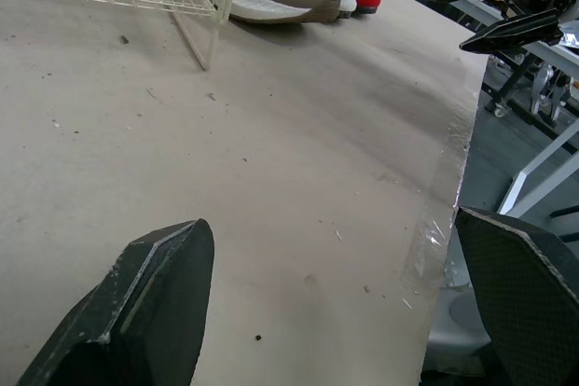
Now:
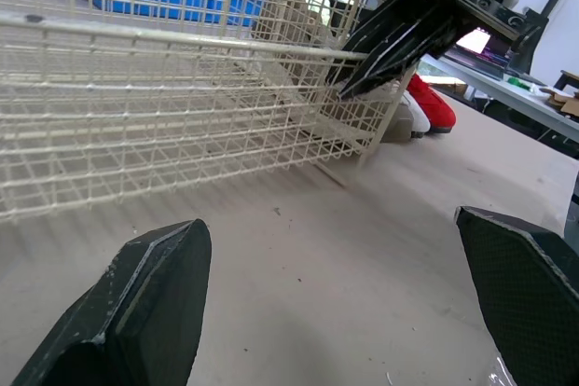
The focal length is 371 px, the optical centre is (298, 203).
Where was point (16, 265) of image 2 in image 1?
out of view
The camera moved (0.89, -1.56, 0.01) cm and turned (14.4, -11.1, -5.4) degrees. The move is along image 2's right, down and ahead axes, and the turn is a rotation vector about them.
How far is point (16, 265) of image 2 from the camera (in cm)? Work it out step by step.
Same point in image 1: out of view, so can't triangulate
Depth ≈ 15.1 cm
